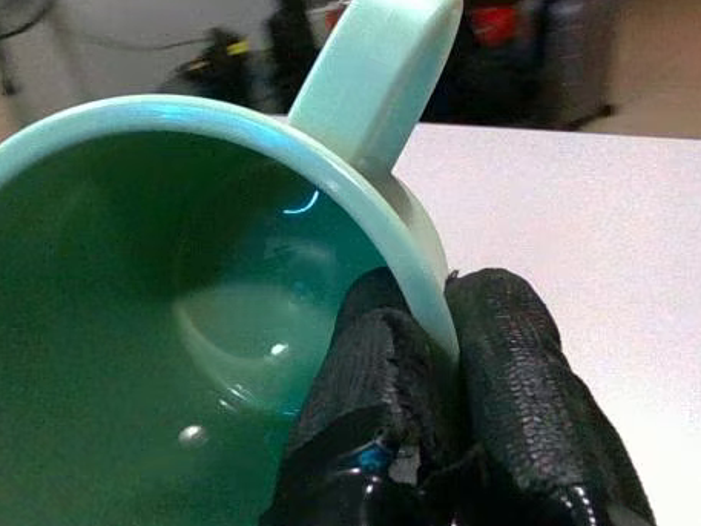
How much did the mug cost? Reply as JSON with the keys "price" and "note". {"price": null, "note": "The photo can't tell what the mug cost."}
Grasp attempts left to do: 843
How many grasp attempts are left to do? There are 843 grasp attempts left to do.
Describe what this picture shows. Two black gripper fingers are closed around the rim of a light green mug, with a white surface beside it and a blurry background.
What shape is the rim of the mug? Round, like a circle
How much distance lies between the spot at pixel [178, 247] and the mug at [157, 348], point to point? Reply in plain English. Estimated: 2.3 cm.
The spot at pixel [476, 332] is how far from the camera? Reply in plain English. 7.2 cm or so.
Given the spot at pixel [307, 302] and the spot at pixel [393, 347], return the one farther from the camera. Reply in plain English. I think the spot at pixel [307, 302].
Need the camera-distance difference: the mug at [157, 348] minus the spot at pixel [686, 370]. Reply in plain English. My estimate is -14.3 cm.
